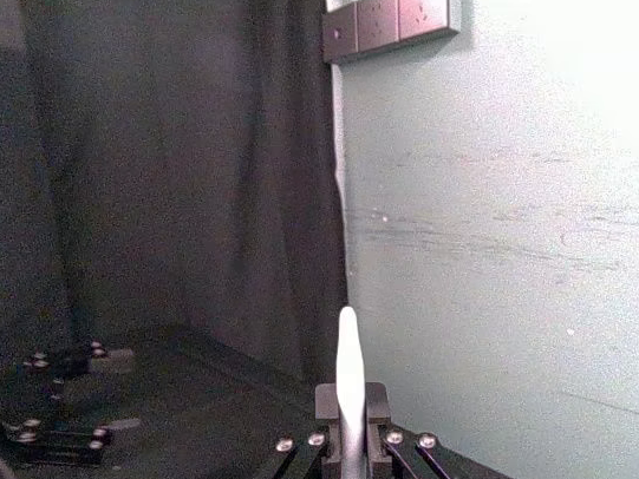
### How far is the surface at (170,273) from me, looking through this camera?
77.4 cm

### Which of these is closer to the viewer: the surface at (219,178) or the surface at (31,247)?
the surface at (31,247)

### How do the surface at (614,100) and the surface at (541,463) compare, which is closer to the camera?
the surface at (614,100)

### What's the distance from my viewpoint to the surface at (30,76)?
63.3 cm

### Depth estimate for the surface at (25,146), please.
63.9 cm

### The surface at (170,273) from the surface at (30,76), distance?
35.2 cm

